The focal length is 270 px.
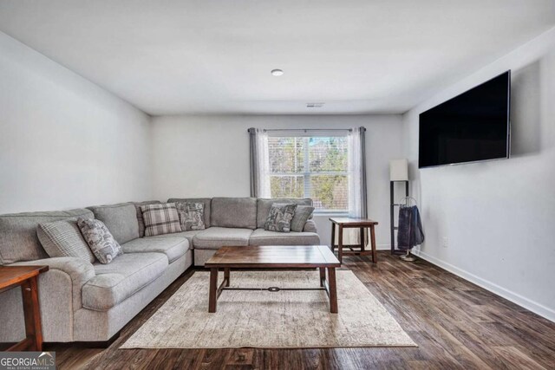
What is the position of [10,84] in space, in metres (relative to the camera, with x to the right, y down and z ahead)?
(-2.14, -0.81, 2.19)

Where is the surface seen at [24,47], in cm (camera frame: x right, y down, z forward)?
(-215, -117, 232)

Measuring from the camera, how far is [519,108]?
8.09ft

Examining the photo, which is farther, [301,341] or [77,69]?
[77,69]

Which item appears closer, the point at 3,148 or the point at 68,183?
the point at 3,148

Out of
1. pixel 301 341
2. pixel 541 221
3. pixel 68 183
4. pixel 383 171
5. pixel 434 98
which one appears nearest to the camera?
pixel 301 341

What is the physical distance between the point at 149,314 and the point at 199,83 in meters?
2.47

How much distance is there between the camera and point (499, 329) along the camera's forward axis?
206 cm

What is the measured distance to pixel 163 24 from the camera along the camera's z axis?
203 cm

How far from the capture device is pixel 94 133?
3.20 metres

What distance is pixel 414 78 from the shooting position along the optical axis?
3133mm

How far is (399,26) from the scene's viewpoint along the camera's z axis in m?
2.07

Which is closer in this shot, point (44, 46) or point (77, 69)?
point (44, 46)

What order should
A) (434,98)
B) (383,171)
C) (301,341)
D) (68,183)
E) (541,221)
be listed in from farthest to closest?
(383,171) > (434,98) > (68,183) > (541,221) > (301,341)

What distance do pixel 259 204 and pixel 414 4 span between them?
3.12m

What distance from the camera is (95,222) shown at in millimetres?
2447

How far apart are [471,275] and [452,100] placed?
1.97 metres

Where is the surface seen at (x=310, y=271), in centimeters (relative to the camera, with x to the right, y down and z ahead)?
(41, 109, 343)

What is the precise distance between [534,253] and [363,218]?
2.13 metres

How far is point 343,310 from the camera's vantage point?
2.38 metres

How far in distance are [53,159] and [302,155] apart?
3305mm

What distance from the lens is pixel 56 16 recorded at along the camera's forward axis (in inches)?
75.8

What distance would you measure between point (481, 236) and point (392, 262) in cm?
125
